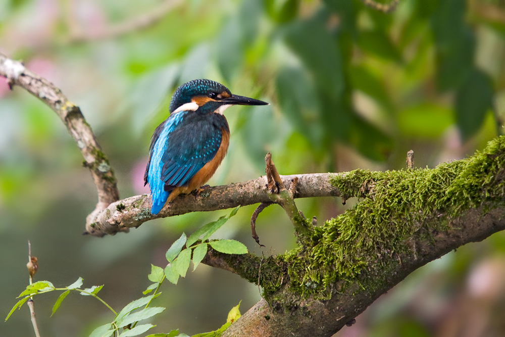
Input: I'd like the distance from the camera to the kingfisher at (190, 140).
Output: 606 millimeters
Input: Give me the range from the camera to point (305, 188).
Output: 512 millimeters
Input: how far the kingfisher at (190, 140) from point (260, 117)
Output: 106 millimeters
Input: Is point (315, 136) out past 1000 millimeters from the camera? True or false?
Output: false
